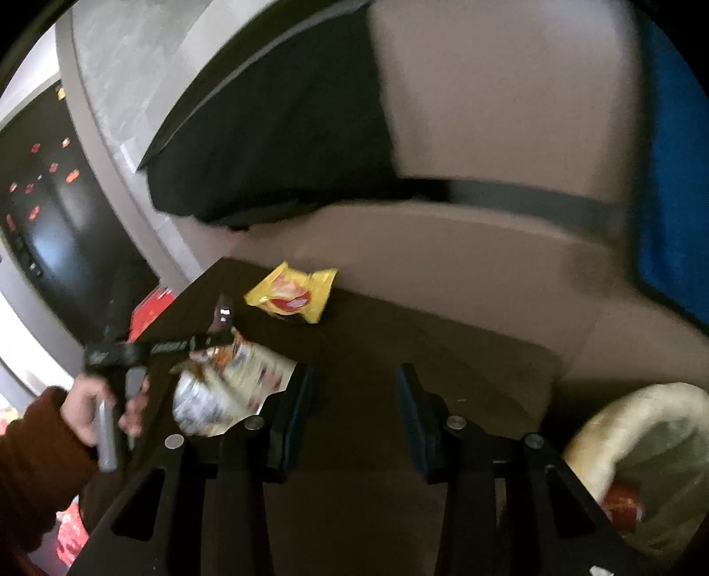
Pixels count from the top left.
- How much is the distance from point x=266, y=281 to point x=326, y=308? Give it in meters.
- roughly 0.099 meters
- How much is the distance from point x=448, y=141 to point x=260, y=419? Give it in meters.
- roughly 0.170 meters
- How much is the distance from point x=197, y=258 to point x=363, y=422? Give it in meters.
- roughly 0.761 meters
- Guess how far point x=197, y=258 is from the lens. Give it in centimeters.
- The depth is 73.9 centimeters.
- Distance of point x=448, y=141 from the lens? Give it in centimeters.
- Its depth is about 13.6 centimeters.
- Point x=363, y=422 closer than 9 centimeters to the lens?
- No
